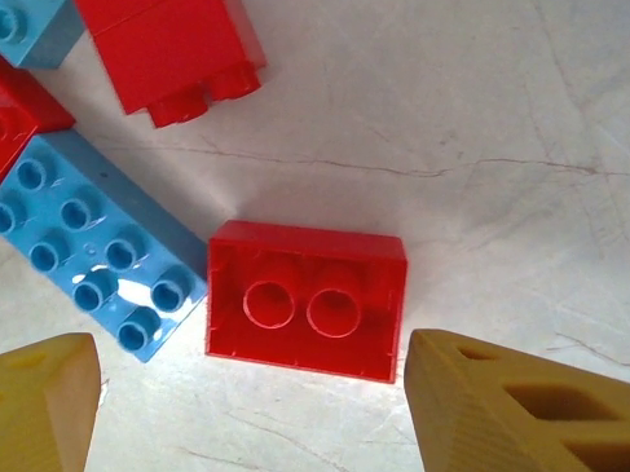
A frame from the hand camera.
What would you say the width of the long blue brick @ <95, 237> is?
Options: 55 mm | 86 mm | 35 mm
35 mm
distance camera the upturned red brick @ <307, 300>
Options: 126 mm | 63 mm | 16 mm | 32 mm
126 mm
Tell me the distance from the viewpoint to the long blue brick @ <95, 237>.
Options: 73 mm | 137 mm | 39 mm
137 mm
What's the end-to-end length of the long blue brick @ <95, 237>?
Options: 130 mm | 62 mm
62 mm
